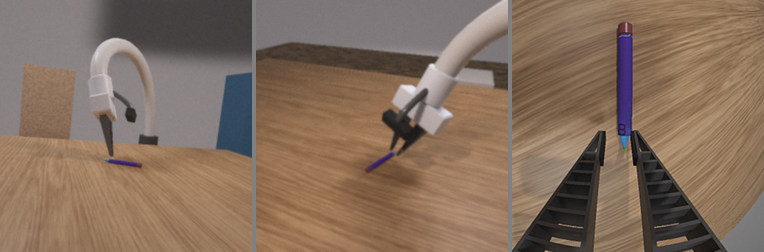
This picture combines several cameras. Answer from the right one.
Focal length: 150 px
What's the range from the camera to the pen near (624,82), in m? 0.102 m
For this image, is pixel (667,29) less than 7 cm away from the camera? nope
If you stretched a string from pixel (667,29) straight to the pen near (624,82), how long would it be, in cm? 7.0 cm
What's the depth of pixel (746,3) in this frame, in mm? 175 mm
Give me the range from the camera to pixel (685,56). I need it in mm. 132 mm
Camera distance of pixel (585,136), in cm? 11.1 cm
